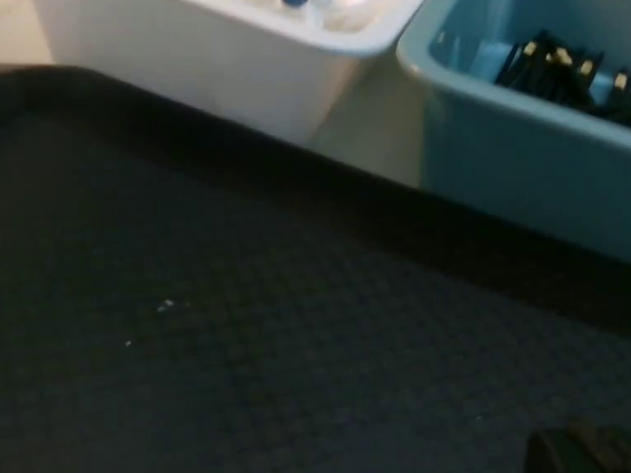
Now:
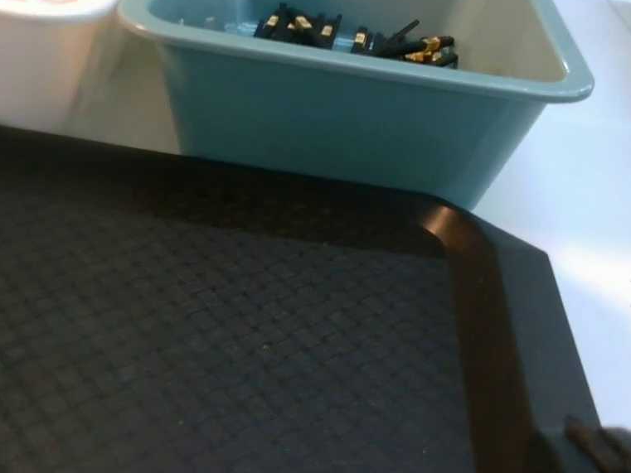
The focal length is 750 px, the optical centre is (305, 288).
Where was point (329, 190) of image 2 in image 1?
[566, 255]
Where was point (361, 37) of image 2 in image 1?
[622, 80]
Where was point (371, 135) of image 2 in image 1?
[629, 210]
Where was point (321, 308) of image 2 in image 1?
[541, 386]
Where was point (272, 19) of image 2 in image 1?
[530, 46]
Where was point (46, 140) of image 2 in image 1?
[294, 153]
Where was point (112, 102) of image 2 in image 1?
[356, 117]
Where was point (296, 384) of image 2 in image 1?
[506, 467]
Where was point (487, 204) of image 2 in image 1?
out of view
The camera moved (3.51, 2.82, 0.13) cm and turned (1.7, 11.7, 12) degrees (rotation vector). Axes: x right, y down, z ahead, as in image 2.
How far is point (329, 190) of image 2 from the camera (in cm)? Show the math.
In image 1: (566, 255)
Lens distortion: small
Without the rotation = (566, 255) rotated by (-1.7, -11.7, -12) degrees = (395, 243)
Disparity in x = 395 − 329 = 66 px
Pixels from centre = 395 − 305 = 90 px
Depth = (focal length × move right − pixels from centre × move ahead) ÷ disparity = (750 × 3.51 − 90 × 0.13) ÷ 66 = (2632.5 − 11.7) ÷ 66 = 2620.8 ÷ 66 = 39.7 cm
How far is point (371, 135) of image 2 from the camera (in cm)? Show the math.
In image 1: (629, 210)
Lens distortion: small
Without the rotation = (629, 210) rotated by (-1.7, -11.7, -12) degrees = (441, 190)
Disparity in x = 441 − 371 = 70 px
Pixels from centre = 441 − 305 = 136 px
Depth = (focal length × move right − pixels from centre × move ahead) ÷ disparity = (750 × 3.51 − 136 × 0.13) ÷ 70 = (2632.5 − 17.68) ÷ 70 = 2614.82 ÷ 70 = 37.4 cm
